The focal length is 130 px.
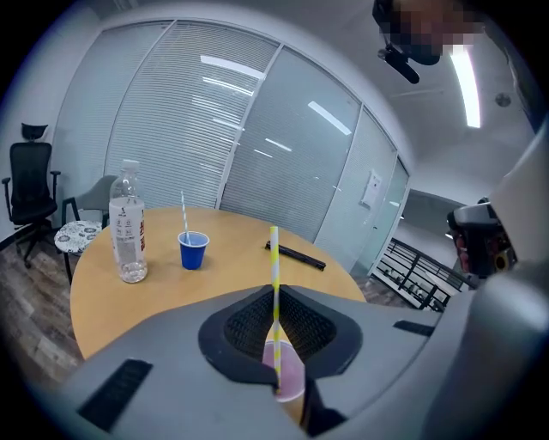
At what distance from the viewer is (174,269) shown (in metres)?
0.256

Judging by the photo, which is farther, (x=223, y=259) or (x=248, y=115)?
(x=248, y=115)

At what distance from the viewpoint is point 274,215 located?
1.188 m

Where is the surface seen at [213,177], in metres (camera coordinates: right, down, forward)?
(-0.470, -0.338, 0.912)

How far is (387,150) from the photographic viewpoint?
4.672ft

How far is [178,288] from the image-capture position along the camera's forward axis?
217mm

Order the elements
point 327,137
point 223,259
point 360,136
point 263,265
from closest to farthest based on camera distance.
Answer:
point 223,259 → point 263,265 → point 327,137 → point 360,136

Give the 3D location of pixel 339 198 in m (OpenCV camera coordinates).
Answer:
(0.738, -0.259, 1.382)

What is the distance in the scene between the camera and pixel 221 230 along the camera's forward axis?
56.3 cm

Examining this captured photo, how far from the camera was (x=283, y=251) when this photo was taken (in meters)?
0.525

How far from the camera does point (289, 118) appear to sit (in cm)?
92.6

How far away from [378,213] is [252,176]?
2031 millimetres

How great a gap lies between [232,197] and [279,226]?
50.9 cm

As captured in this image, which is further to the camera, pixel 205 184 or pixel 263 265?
pixel 205 184

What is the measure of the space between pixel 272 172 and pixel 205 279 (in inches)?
37.93

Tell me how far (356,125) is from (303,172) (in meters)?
0.925

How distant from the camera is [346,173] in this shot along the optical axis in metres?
1.301

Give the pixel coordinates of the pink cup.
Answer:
(289, 371)
